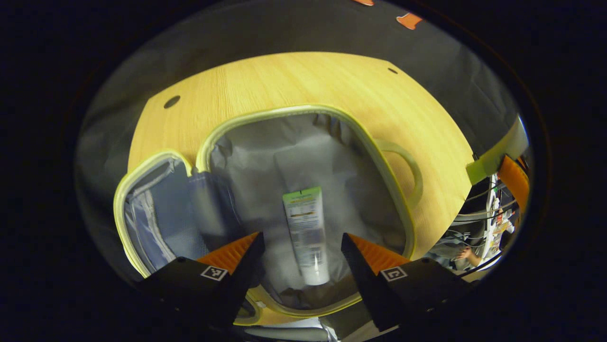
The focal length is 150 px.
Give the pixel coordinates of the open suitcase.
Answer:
[379,161]

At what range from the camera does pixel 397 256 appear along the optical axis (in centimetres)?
8.7

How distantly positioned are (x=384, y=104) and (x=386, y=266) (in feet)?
1.273

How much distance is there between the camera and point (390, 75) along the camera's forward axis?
38.2 cm

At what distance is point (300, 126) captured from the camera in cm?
21.4

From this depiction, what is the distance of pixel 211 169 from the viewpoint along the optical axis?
0.171m

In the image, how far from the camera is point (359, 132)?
195 mm

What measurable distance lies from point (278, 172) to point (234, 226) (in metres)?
0.109

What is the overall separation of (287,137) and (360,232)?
20.3 cm

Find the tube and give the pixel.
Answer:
[306, 232]

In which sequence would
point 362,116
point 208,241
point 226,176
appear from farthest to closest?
1. point 362,116
2. point 226,176
3. point 208,241

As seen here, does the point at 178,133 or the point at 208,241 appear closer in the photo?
the point at 208,241

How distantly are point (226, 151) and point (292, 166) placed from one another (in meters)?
0.103

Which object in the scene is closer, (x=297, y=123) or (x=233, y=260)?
(x=233, y=260)

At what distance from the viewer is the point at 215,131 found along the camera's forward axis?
0.170m

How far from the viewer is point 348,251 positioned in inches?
4.94

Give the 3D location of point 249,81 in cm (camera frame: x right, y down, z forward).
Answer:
(-12.9, -25.5, 29.2)

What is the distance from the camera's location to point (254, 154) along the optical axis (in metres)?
0.224

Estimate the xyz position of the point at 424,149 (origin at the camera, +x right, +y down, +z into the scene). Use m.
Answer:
(0.296, -0.066, 0.278)
